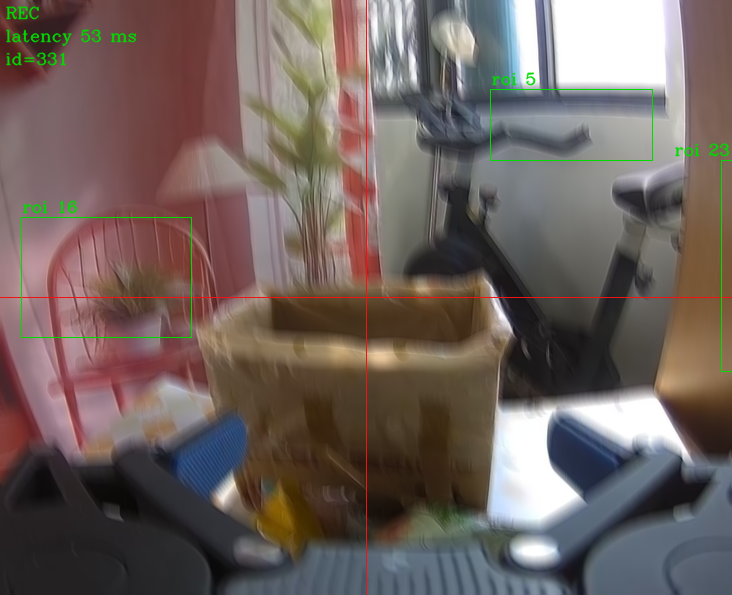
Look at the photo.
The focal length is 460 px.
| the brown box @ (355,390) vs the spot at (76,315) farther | spot at (76,315) |
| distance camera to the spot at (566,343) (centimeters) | 118.4 |
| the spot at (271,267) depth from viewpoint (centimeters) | 117.3 |
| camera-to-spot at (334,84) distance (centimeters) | 113.6 |
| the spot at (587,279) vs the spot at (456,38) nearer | spot at (587,279) |
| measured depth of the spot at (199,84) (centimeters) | 93.8 |
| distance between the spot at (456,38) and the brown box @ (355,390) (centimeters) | 160.4 |
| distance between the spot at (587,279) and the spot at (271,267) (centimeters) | 94.1 |
